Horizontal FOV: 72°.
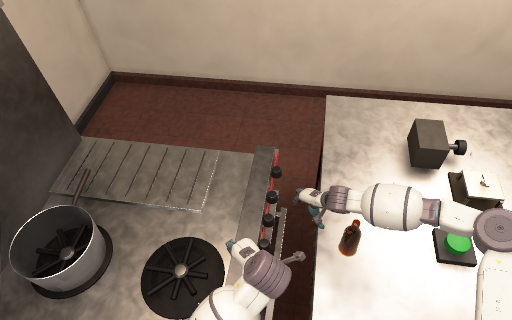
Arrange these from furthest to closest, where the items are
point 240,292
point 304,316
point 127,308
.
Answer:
1. point 304,316
2. point 127,308
3. point 240,292

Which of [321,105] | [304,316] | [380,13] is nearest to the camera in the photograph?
[304,316]

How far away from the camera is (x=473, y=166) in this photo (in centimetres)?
156.6

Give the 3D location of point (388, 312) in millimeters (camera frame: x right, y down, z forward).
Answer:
(447, 514, 1193)

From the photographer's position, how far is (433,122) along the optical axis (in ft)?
5.144

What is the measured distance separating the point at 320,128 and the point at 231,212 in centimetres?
168.7

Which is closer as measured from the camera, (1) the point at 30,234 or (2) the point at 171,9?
(1) the point at 30,234

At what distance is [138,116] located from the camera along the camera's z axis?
3.122 m

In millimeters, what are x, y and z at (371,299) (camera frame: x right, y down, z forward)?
(399, 482, 1222)

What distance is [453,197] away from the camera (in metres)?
1.456

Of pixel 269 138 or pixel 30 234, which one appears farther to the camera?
pixel 269 138

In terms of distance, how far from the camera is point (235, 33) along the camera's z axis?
9.450 ft

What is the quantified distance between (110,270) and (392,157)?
1275 millimetres

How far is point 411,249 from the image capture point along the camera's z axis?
1.332 m

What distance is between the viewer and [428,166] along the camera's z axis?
61.26 inches

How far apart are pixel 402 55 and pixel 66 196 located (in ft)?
8.316

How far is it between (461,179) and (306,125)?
157.2cm

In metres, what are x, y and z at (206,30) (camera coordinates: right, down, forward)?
(-0.407, -1.064, 2.904)

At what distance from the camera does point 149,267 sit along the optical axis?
1.265m

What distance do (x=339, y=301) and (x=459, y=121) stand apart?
43.93 inches

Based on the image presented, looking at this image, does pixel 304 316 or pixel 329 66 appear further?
pixel 329 66

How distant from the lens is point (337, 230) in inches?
54.92

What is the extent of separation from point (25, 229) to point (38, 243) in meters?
0.092
